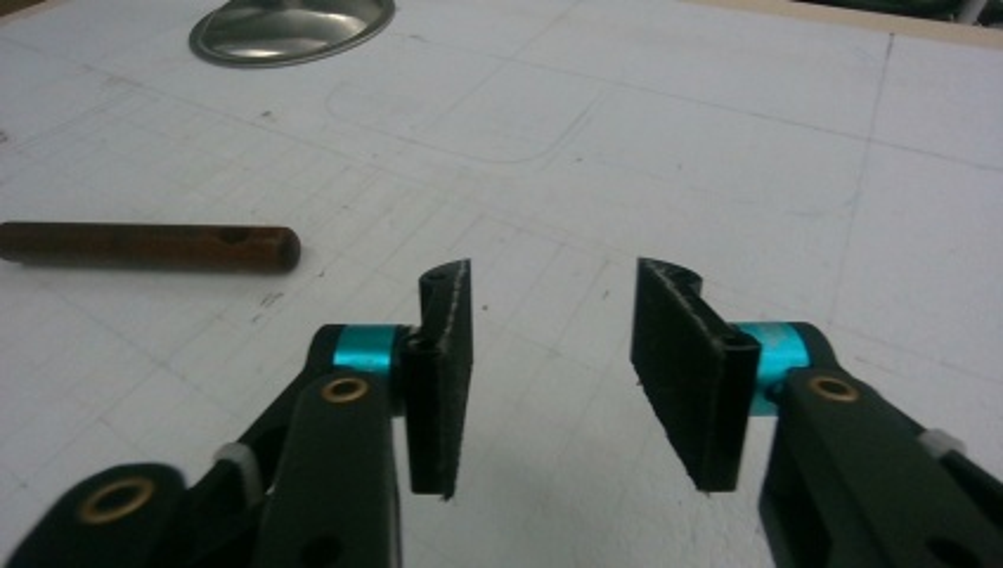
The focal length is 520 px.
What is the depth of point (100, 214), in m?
0.24
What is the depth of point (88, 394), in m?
0.17
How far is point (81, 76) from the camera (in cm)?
33.7
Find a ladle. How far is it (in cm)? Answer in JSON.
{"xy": [147, 247], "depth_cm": 20.1}
